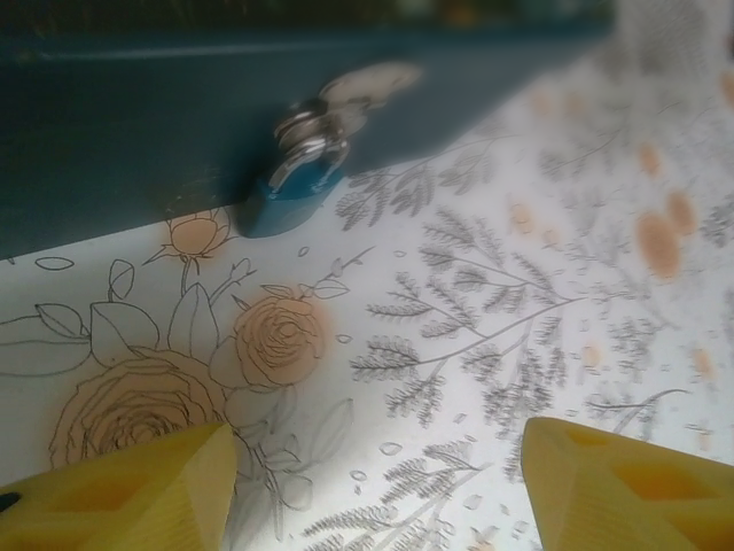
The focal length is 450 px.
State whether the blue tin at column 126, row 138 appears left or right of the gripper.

Left

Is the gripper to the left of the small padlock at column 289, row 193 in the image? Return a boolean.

False

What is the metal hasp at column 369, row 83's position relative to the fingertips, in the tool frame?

0.2 cm left, 6.8 cm up and 2.2 cm forward

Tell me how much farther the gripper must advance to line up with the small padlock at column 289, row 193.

About 4.3 cm

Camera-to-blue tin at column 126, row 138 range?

About 7.2 cm

